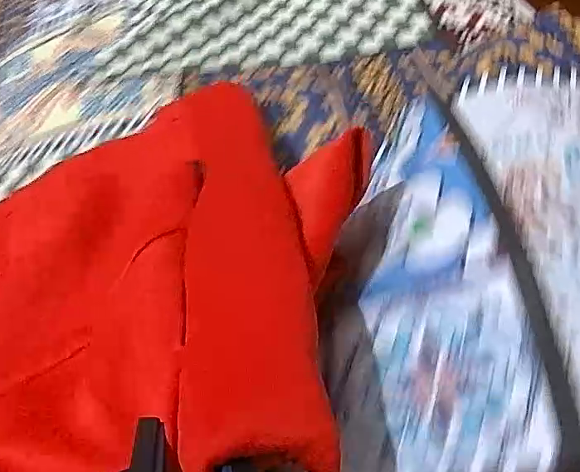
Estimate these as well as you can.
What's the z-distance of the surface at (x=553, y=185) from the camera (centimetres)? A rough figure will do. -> 17
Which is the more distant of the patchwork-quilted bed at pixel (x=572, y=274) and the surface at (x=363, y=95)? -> surface at (x=363, y=95)
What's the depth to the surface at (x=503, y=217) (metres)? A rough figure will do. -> 0.16
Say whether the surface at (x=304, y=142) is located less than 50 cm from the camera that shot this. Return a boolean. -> true
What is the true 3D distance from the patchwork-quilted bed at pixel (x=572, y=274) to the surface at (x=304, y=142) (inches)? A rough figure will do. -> 7
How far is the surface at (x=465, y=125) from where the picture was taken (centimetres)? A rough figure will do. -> 19
